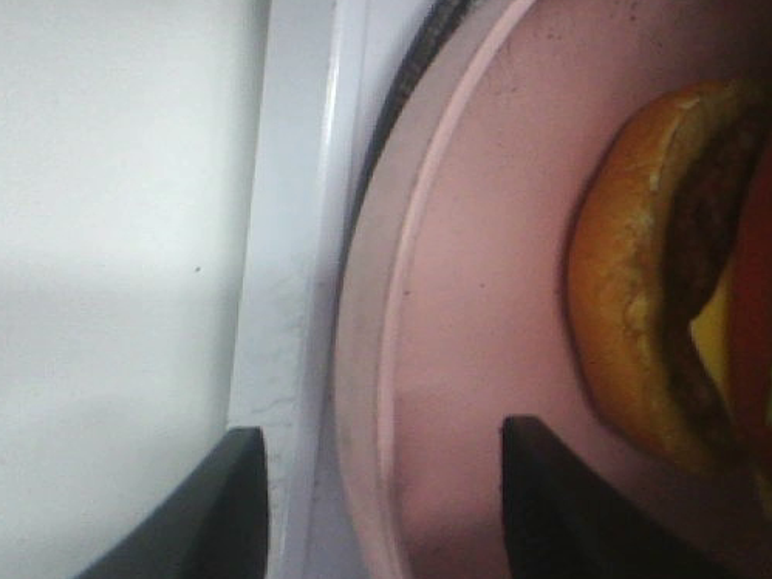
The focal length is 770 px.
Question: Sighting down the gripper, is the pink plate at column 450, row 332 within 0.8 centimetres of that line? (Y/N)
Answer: N

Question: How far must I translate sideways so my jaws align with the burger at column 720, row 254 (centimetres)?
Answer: Right: 7.5 centimetres

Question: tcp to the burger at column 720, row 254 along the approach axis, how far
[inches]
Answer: About 2.2 inches

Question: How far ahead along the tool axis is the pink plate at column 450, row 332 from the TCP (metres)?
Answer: About 0.060 metres

